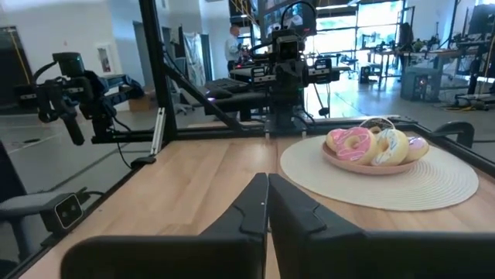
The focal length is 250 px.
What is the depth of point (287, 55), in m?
0.586
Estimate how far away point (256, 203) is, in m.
0.075
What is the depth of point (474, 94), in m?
3.806
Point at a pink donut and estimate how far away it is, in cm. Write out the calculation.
Position in the image: (356, 142)
Edges: (336, 145), (376, 145)
Apparent span = 376 − 336 = 40 px
Physical span ≈ 7.7 cm
Distance from the camera = focal length × physical span ÷ apparent span = 250 × 7.7 ÷ 40 = 48.1 cm
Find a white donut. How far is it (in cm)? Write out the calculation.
Position in the image: (390, 138)
Edges: (387, 166), (395, 129)
Apparent span = √((395 − 387)² + (166 − 129)²) = 38 px
Physical span ≈ 7.1 cm
Distance from the camera = focal length × physical span ÷ apparent span = 250 × 7.1 ÷ 38 = 46.7 cm
